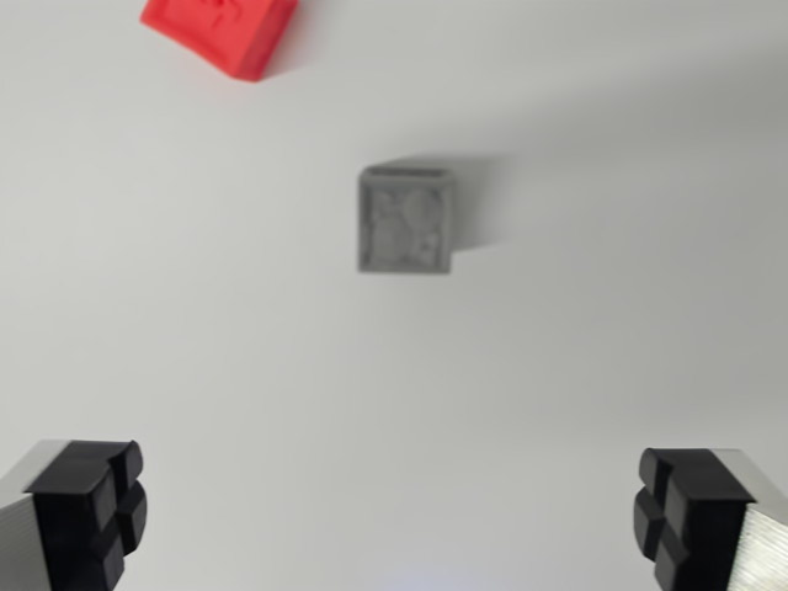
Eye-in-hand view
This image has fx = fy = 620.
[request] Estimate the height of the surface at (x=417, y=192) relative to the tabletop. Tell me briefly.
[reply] It's 5.0 cm up.
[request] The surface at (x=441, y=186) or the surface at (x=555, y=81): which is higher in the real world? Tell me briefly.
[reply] The surface at (x=441, y=186) is higher.
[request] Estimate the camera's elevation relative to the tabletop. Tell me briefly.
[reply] It's 39.5 cm up.
